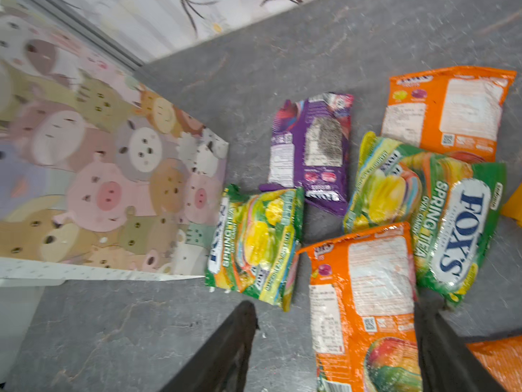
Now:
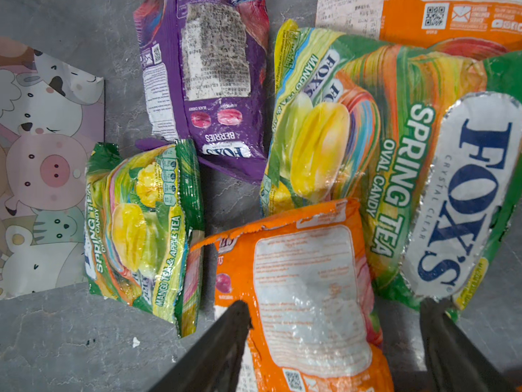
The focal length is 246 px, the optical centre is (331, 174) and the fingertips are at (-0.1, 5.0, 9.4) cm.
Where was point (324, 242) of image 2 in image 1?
[392, 244]
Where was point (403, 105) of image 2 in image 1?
[432, 181]
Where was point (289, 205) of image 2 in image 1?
[366, 227]
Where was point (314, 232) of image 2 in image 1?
[386, 239]
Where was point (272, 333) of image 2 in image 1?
[358, 294]
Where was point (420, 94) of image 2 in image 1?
[441, 176]
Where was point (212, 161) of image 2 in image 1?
[313, 201]
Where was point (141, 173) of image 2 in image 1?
[270, 204]
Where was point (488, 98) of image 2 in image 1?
[473, 181]
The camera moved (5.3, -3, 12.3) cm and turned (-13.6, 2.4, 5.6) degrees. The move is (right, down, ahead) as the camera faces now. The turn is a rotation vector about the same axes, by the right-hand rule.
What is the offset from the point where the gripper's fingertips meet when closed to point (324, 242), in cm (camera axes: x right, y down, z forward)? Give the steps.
Same point in image 1: (392, 244)
Lens distortion: small
With the camera's turn undone = (392, 244) rotated by (13.6, -2.4, -5.6) degrees = (383, 178)
Parallax in y = 178 − 242 = -64 px
Pixels from centre = 178 − 174 = 4 px
Depth = (focal length × move down − pixels from centre × move ahead) / parallax = (246 × (-3) − 4 × 12.3) / (-64) = (-738 − 49.2) / (-64) = -787.2 / (-64) = 12.3 cm
Right of the camera ≈ -0.3 cm
Down from the camera ≈ 3.2 cm
Offset = (right, down, depth) − fingertips = (-0.3, 3.2, 12.3) − (-0.1, 5.0, 9.4) = (-0.2, -1.8, 2.9) cm
Would closing now pinch that exact spot? no
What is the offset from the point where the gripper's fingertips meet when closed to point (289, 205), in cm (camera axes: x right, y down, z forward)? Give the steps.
Same point in image 1: (366, 227)
Lens distortion: small
With the camera's turn undone = (366, 227) rotated by (13.6, -2.4, -5.6) degrees = (357, 165)
Parallax in x = 357 − 289 = 68 px
Pixels from centre = 357 − 331 = 26 px
Depth = (focal length × move right − pixels from centre × move ahead) / parallax = (246 × 5.3 − 26 × 12.3) / 68 = (1303.8 − 319.8) / 68 = 984 / 68 = 14.5 cm
Right of the camera = (x − centre x) × depth / focal length = (289 − 331) × 14.5 / 246 = -2.5 cm
Down from the camera = (y − centre y) × depth / focal length = (205 − 174) × 14.5 / 246 = 1.8 cm
Offset = (right, down, depth) − fingertips = (-2.5, 1.8, 14.5) − (-0.1, 5.0, 9.4) = (-2.4, -3.2, 5.1) cm
Would closing now pinch that exact spot? no
